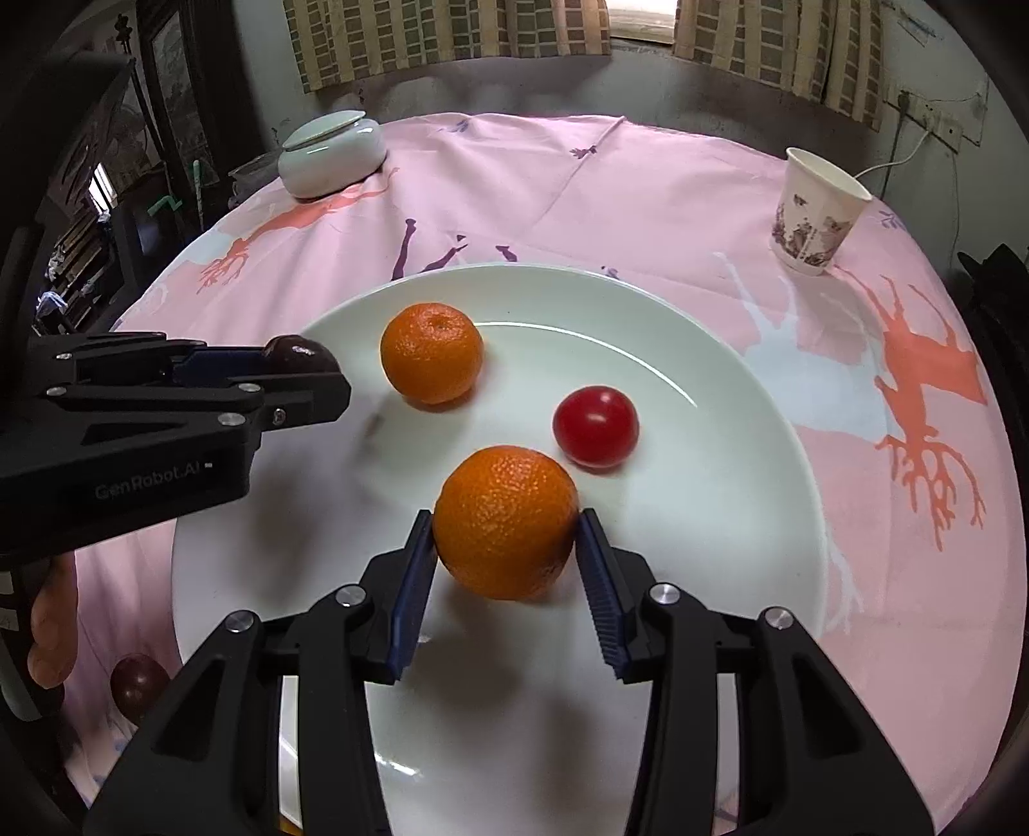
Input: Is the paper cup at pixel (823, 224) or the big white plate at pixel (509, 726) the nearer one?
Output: the big white plate
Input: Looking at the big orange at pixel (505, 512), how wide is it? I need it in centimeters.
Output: 3.9 cm
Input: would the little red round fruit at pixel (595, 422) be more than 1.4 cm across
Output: yep
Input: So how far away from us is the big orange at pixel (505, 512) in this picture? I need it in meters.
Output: 0.100 m
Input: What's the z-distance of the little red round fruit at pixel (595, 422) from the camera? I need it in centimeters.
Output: 13.6 cm
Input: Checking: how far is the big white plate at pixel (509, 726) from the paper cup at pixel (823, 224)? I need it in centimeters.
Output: 33.0 cm
